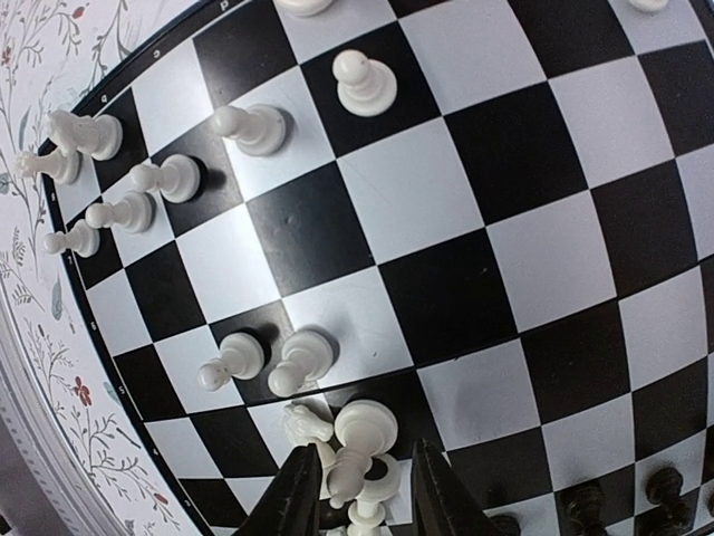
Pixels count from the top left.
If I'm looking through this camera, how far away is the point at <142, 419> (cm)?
14.4 centimetres
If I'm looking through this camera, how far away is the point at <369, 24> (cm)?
9.4 centimetres
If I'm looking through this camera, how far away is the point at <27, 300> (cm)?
18.0 centimetres
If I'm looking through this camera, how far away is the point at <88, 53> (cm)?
13.7 centimetres
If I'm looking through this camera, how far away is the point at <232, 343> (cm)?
11.5 centimetres
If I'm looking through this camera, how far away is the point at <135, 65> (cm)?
11.3 centimetres
